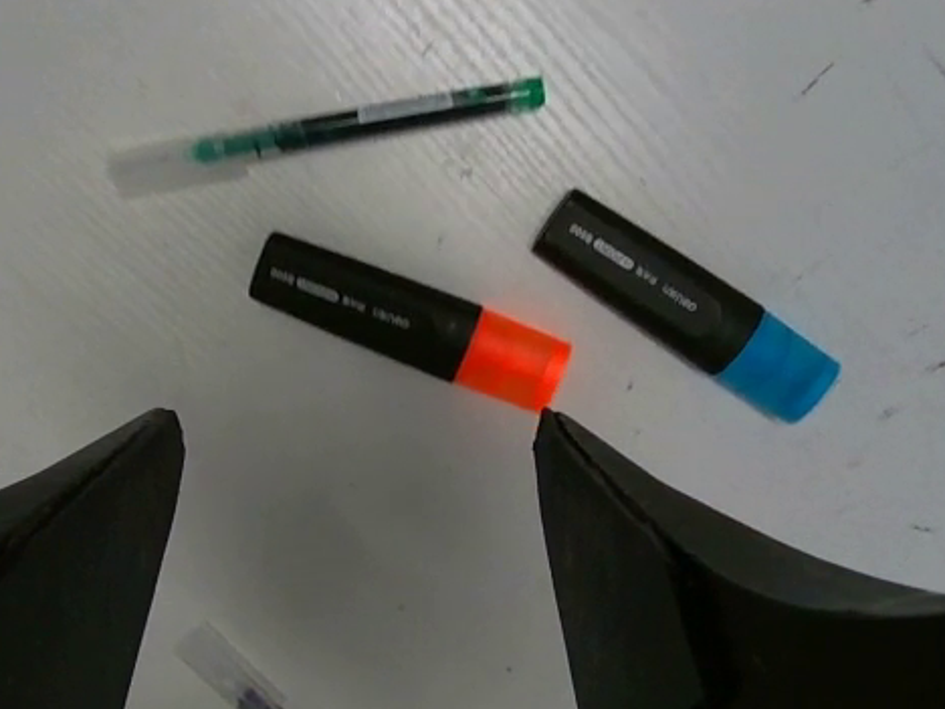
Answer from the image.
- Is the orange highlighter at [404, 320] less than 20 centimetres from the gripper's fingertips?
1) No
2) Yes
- 2)
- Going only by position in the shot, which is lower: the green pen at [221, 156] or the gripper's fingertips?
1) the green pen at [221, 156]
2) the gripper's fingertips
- 2)
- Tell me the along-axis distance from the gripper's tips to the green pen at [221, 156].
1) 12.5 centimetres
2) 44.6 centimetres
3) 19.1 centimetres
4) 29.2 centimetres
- 1)
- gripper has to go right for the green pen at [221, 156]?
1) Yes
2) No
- 2)
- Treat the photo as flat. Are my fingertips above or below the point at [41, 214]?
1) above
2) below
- 2)
